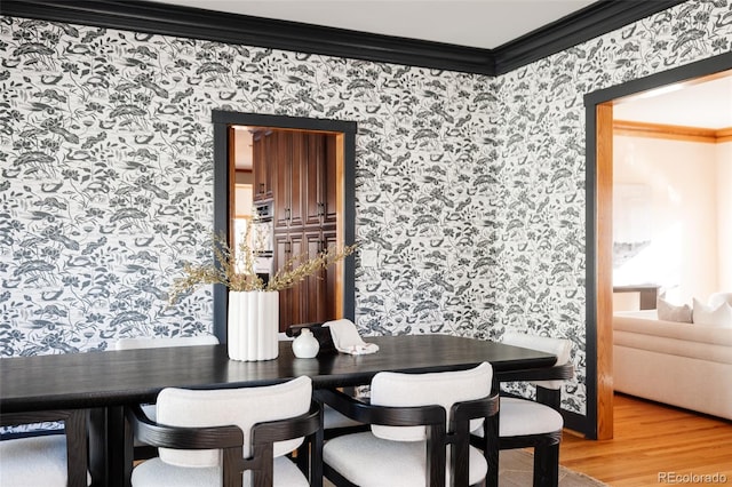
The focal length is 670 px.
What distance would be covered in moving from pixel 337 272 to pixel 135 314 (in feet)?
4.90

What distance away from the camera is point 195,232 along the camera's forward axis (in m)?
4.59

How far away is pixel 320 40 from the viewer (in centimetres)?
491

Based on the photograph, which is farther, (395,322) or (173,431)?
(395,322)

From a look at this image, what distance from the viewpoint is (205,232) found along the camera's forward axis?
4.62 m

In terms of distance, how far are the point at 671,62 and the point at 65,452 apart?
12.4 feet

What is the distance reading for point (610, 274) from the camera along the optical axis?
15.1 ft

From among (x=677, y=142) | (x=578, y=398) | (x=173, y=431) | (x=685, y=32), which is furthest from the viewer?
(x=677, y=142)

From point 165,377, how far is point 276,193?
4.43m

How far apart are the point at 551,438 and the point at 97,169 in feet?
10.5

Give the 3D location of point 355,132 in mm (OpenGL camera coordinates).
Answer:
(-81, 835, -5047)

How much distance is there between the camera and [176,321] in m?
4.55

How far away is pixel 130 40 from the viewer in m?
4.42

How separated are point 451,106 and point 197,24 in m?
2.05

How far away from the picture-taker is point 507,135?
17.9 ft

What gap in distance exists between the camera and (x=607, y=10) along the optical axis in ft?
14.4

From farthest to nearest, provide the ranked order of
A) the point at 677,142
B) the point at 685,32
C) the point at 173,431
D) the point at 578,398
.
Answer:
1. the point at 677,142
2. the point at 578,398
3. the point at 685,32
4. the point at 173,431

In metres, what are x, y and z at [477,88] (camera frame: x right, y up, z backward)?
(0.91, 1.27, -5.50)

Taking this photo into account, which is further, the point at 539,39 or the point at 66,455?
the point at 539,39

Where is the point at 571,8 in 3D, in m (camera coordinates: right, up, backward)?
(1.36, 1.56, -4.47)

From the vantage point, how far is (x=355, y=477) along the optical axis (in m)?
2.37

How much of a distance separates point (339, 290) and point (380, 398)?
2.84 m

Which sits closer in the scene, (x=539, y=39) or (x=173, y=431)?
(x=173, y=431)
